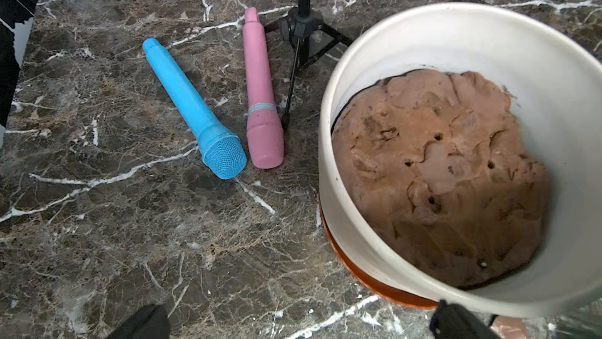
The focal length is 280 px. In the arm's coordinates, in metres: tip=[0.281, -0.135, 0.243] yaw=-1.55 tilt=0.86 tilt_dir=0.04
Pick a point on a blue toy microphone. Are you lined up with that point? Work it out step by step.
Blue toy microphone: at (222, 153)
Spot straight below the gripper: (305, 291)
Error right in the image ~ -0.094 m
Error up in the image ~ 0.137 m
Image right, in the arm's axes = (cos(yaw), sin(yaw)) = (cos(-1.55), sin(-1.55)) = (0.021, -1.000)
Image up, in the arm's axes = (-sin(yaw), cos(yaw)) = (1.000, 0.021)
Move = error right * image right + error up * image up = -0.094 * (0.021, -1.000) + 0.137 * (1.000, 0.021) = (0.135, 0.097) m
Target = tip + move = (0.281, -0.135) + (0.135, 0.097) = (0.416, -0.038) m
Distance to move = sqrt(0.135**2 + 0.097**2) = 0.166 m
Lined up (within 0.02 m)? 0.166 >= 0.02, so no
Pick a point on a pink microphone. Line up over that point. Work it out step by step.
Pink microphone: at (264, 126)
Spot straight below the gripper: (305, 291)
Error right in the image ~ -0.047 m
Error up in the image ~ 0.167 m
Image right, in the arm's axes = (cos(yaw), sin(yaw)) = (cos(-1.55), sin(-1.55)) = (0.021, -1.000)
Image up, in the arm's axes = (-sin(yaw), cos(yaw)) = (1.000, 0.021)
Move = error right * image right + error up * image up = -0.047 * (0.021, -1.000) + 0.167 * (1.000, 0.021) = (0.166, 0.051) m
Target = tip + move = (0.281, -0.135) + (0.166, 0.051) = (0.447, -0.084) m
Distance to move = sqrt(0.166**2 + 0.051**2) = 0.174 m
Lined up before moving (within 0.02 m)? 0.174 >= 0.02, so no
